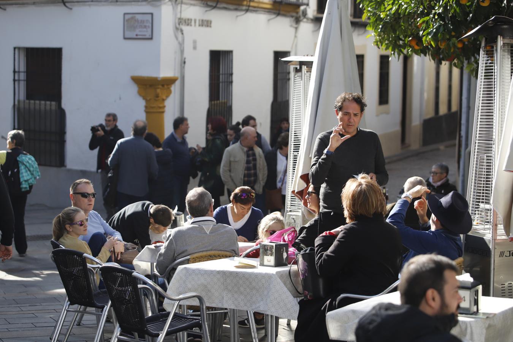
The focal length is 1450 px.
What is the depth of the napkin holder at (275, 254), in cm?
994.7
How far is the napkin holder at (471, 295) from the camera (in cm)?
754.9
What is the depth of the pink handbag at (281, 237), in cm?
1144.0
